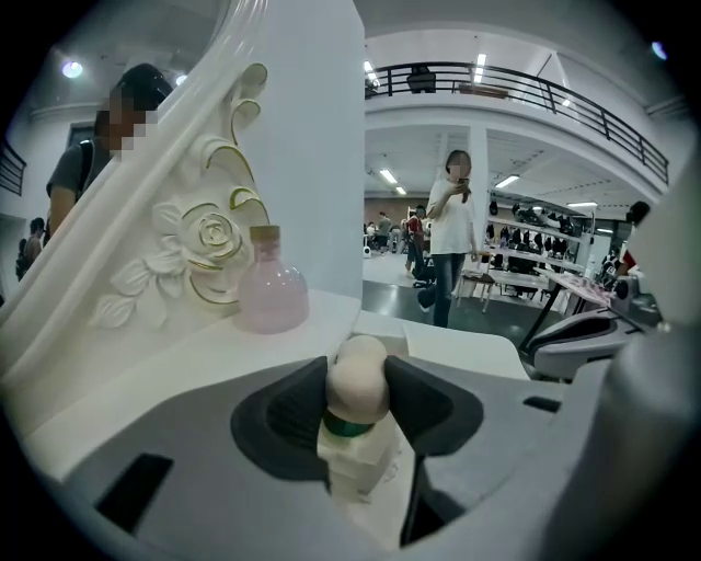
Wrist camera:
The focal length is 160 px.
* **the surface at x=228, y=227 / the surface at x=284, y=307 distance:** 102 mm
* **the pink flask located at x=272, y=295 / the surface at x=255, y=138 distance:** 219 mm
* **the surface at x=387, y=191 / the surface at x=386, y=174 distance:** 467 mm
